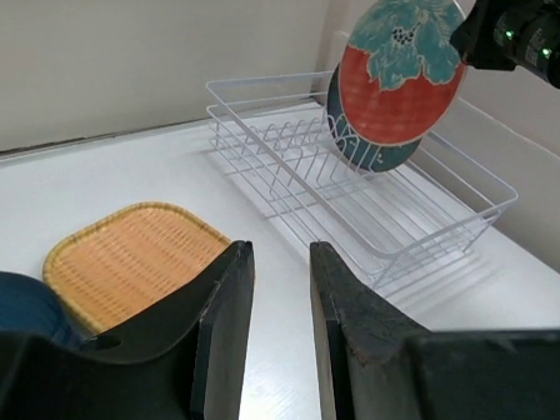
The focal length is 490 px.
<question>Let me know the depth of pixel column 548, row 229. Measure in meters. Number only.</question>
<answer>0.807</answer>
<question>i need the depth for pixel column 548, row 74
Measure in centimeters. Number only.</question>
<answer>40.6</answer>
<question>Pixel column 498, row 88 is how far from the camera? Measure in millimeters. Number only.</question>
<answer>803</answer>
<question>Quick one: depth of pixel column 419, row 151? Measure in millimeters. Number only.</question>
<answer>941</answer>
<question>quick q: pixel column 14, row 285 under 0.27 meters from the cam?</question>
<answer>No</answer>
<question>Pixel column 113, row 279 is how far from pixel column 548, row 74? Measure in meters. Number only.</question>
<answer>0.478</answer>
